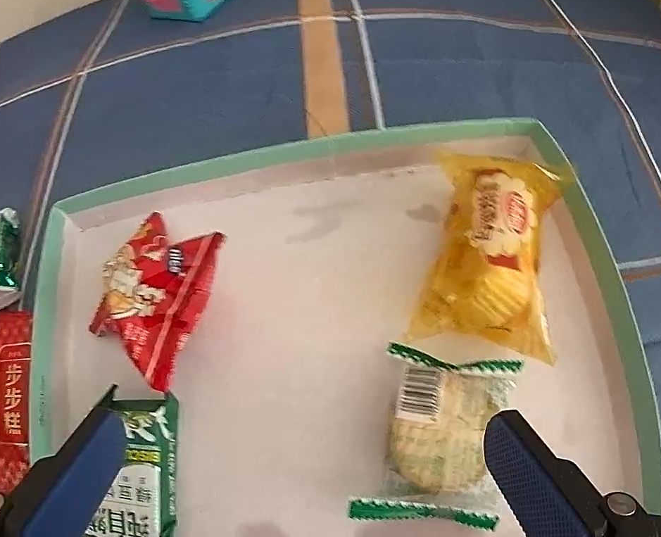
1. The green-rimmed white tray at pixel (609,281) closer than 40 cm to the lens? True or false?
True
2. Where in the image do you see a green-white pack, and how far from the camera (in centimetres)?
(143,478), 15.6 cm
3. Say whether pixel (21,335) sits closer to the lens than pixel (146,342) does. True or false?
False
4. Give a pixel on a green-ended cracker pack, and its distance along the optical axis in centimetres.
(434,421), 16.6 cm
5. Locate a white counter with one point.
White counter not visible
